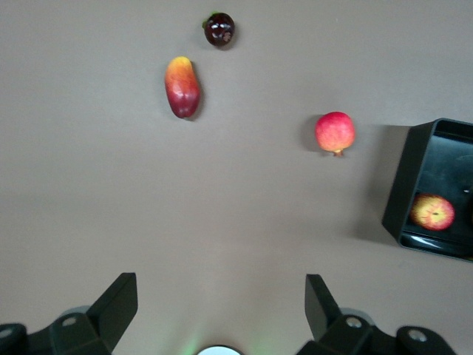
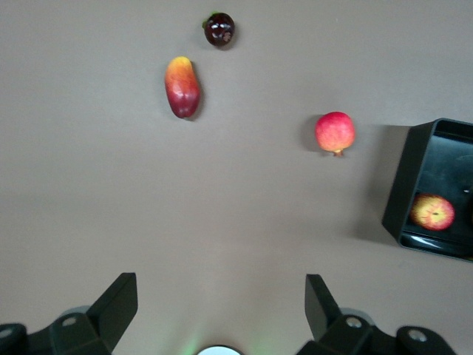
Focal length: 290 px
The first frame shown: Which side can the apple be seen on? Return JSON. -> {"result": "right"}
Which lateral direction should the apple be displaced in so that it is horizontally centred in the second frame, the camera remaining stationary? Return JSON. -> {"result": "left"}
